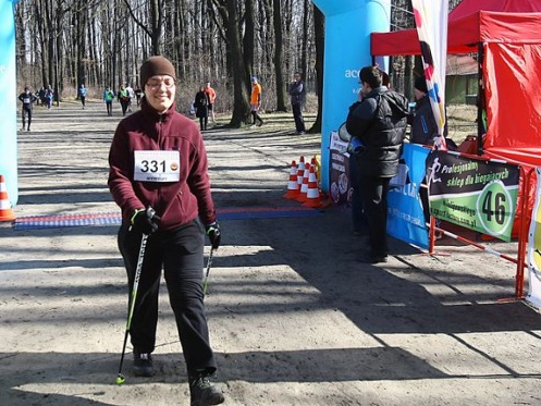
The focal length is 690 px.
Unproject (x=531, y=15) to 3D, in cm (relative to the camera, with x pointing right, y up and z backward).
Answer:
(332, 238, -877)

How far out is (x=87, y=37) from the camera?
7476 centimetres

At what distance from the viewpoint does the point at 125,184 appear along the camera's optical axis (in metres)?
4.37

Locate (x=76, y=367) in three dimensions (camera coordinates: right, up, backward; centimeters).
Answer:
(-139, -118, -499)

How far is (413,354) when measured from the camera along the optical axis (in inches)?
207

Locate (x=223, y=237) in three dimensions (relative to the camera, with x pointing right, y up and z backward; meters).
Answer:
(-0.62, -0.46, -9.19)

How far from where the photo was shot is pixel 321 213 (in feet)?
35.4

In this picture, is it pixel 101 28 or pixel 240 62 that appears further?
pixel 101 28

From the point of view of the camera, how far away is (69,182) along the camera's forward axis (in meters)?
14.1

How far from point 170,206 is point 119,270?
137 inches

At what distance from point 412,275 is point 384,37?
15.4ft

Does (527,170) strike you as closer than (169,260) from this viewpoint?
No

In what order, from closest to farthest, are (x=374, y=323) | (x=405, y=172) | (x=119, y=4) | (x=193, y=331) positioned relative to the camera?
(x=193, y=331)
(x=374, y=323)
(x=405, y=172)
(x=119, y=4)

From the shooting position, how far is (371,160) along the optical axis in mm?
7834

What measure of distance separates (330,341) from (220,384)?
3.87ft

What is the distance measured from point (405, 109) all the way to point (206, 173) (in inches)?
151

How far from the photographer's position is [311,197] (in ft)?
37.5

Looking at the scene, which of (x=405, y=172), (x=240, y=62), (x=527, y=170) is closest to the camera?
(x=527, y=170)

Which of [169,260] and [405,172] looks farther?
[405,172]

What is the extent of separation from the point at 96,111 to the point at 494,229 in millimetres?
41895

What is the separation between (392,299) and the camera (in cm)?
661

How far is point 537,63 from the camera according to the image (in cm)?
902

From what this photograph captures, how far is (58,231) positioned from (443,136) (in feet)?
17.4
